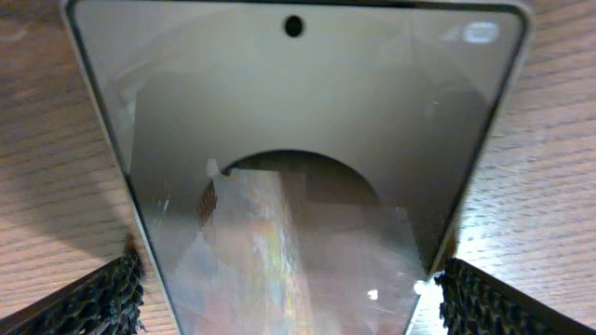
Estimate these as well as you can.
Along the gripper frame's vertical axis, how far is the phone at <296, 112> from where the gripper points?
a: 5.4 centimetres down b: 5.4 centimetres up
b
